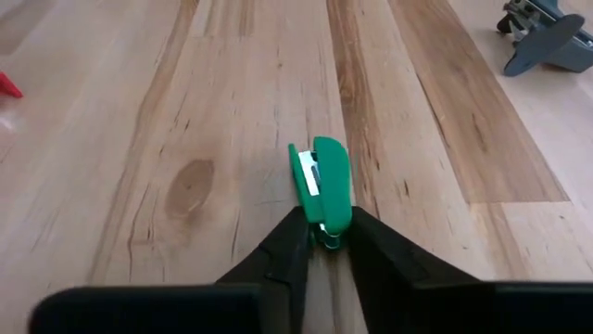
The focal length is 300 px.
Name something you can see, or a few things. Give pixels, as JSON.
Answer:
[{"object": "small green stapler", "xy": [326, 180]}]

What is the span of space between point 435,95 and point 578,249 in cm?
7.6

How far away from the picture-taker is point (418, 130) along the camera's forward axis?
0.120m

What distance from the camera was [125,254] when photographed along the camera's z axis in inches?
3.64

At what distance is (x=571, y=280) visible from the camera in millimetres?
91

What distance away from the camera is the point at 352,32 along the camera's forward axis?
159 millimetres

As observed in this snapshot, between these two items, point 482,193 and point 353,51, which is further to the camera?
point 353,51

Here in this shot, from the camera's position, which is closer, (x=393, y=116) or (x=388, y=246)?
(x=388, y=246)

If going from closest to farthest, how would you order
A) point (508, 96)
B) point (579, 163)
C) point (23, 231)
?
point (23, 231), point (579, 163), point (508, 96)

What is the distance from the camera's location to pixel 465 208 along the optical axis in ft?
0.334

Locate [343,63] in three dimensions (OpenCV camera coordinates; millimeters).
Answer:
(20, -50, 144)

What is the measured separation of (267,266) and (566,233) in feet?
0.333

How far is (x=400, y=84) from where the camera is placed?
0.137 m

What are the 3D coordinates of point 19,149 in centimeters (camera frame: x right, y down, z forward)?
(-10.5, -0.6, 11.0)

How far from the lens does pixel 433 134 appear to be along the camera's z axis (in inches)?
4.69

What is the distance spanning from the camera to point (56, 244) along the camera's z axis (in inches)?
3.64

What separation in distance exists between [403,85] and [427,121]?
0.023 meters

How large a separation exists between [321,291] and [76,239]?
0.079 metres
